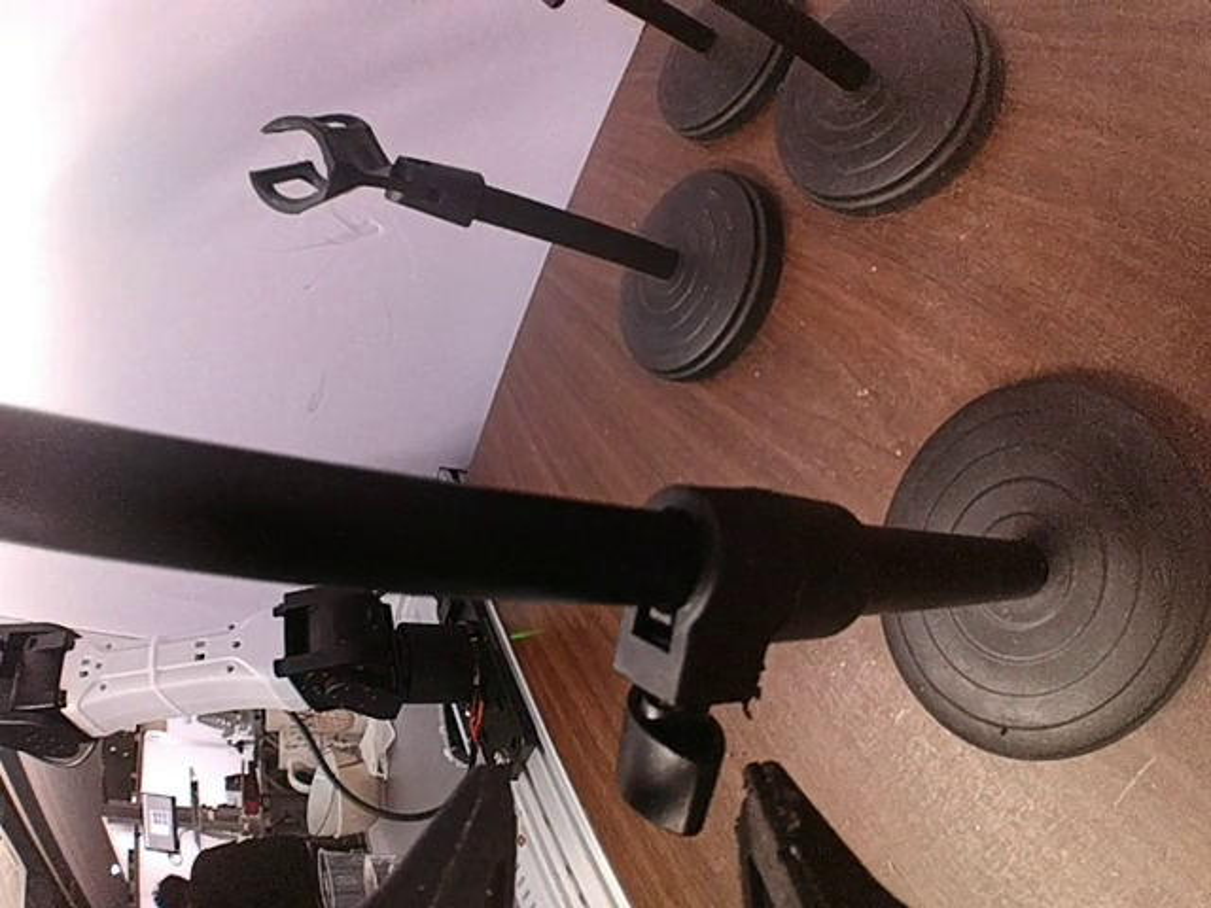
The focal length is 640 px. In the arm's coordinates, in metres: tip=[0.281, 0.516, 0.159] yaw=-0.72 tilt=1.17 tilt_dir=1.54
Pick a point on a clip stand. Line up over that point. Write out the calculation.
Clip stand: pixel (704, 256)
Where the gripper would land: (982, 715)
Offset right in the picture ≈ -0.086 m
Offset up in the picture ≈ 0.207 m
Picture right, in the arm's axes = (cos(yaw), sin(yaw)) = (cos(-0.72), sin(-0.72)) = (0.752, -0.659)
Picture up, in the arm's axes = (-sin(yaw), cos(yaw)) = (0.659, 0.752)
Move = offset right × picture right + offset up × picture up = -0.086 × (0.752, -0.659) + 0.207 × (0.659, 0.752) = (0.072, 0.212) m
Target = tip + move = (0.281, 0.516) + (0.072, 0.212) = (0.353, 0.728) m
Distance to move = √(0.072² + 0.212²) = 0.224 m
Lined up before moving (within 0.02 m)? 0.224 ≥ 0.02, so no
